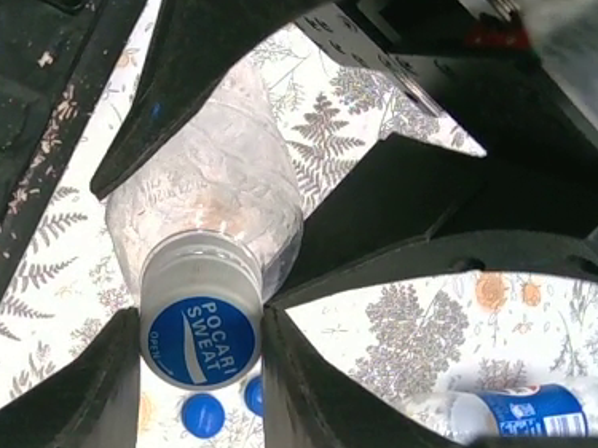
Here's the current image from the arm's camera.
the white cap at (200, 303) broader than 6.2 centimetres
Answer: No
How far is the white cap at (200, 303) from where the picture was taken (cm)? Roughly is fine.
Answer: Around 14 centimetres
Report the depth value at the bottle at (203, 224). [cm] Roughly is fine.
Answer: Around 17 centimetres
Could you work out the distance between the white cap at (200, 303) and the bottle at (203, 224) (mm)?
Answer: Around 33 millimetres
